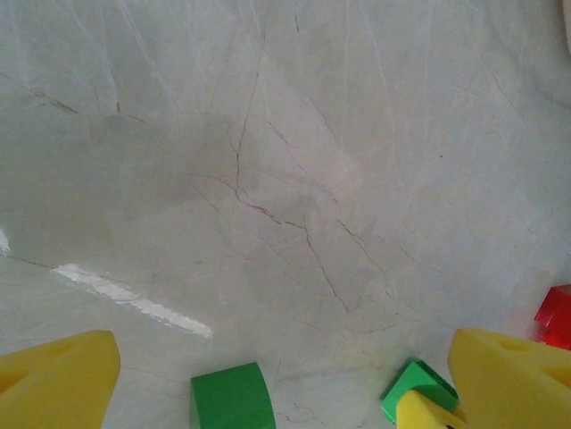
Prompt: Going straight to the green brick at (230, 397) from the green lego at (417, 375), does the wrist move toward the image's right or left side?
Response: Left.

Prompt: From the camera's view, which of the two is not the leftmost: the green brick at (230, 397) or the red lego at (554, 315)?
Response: The red lego.

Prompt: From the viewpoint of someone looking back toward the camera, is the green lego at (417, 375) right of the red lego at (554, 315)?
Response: Yes.

